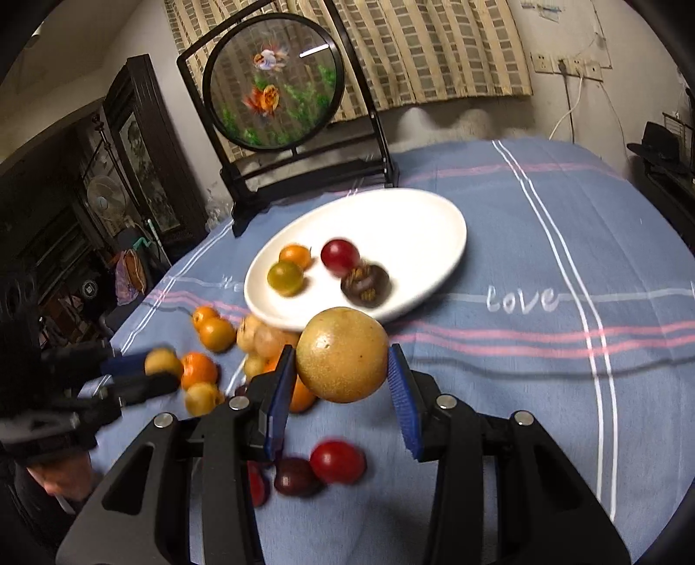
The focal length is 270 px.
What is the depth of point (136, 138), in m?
1.122
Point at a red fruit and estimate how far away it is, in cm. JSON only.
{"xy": [336, 462], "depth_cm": 12.9}
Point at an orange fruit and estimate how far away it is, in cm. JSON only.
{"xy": [216, 332], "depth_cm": 26.3}
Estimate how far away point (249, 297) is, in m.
0.271
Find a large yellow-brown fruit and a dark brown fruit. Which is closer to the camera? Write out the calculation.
Large yellow-brown fruit: pixel (343, 346), depth ≈ 10.8 cm
Dark brown fruit: pixel (365, 285), depth ≈ 23.2 cm
Depths: 10.8 < 23.2
Answer: large yellow-brown fruit
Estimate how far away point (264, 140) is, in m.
0.470
